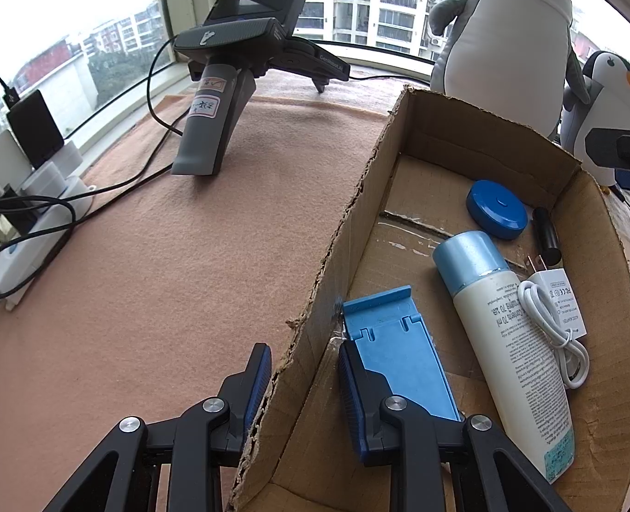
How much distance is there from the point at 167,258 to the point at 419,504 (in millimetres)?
174

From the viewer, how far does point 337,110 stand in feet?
0.86

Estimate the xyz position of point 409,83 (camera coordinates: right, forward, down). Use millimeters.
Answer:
(134, 333, -247)

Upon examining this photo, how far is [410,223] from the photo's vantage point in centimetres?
17.2

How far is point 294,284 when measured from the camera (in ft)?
0.49

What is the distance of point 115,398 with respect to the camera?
0.11 m

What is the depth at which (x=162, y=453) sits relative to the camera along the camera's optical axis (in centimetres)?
5.7

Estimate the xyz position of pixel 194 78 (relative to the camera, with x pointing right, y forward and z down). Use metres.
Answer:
(-0.134, 0.255, -0.206)

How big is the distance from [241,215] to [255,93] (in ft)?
0.67

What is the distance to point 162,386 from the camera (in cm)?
11.5

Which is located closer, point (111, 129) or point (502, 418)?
point (502, 418)

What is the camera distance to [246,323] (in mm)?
137

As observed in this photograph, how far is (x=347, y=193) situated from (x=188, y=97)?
0.881 ft

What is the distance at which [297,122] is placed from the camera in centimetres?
24.5

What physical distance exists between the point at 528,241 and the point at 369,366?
0.15 m

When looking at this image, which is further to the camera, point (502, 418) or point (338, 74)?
point (338, 74)

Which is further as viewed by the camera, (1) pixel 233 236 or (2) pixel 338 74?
(2) pixel 338 74
